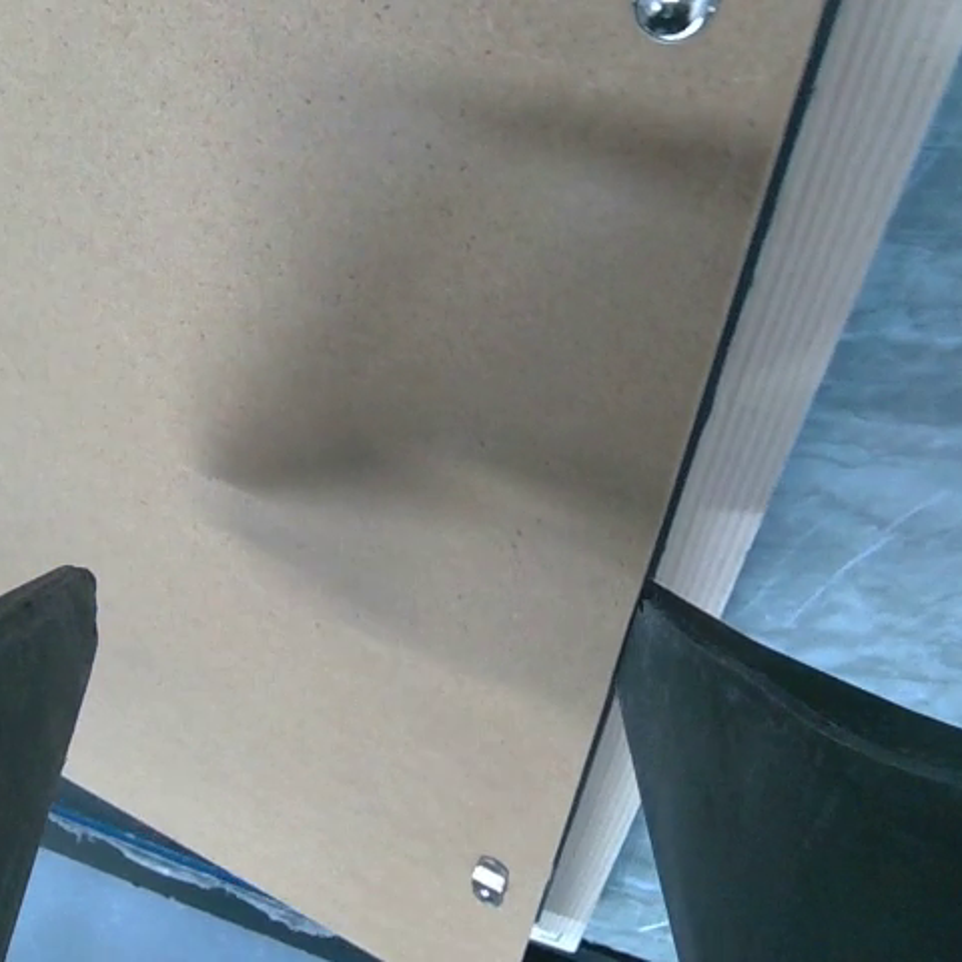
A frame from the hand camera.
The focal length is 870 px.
Would the brown backing board at [207, 301] remain out ahead of the end effector after it moves 2cm forward? yes
left or right of the gripper, the brown backing board at [207, 301]? left
